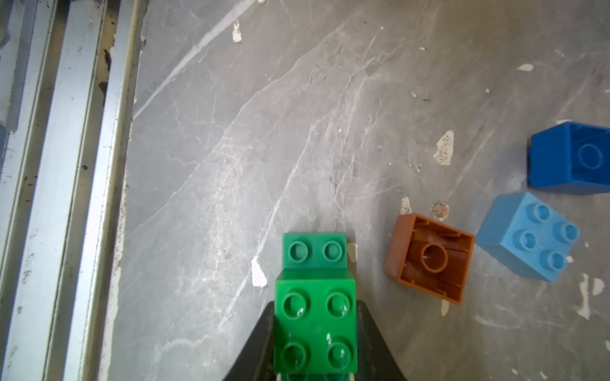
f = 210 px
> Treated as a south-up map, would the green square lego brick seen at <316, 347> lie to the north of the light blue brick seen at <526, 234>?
yes
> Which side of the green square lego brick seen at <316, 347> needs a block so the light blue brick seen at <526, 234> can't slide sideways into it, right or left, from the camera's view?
right
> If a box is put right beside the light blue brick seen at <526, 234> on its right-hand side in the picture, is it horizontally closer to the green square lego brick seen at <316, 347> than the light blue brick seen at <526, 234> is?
no
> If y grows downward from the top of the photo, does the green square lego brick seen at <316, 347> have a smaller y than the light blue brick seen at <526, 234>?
no
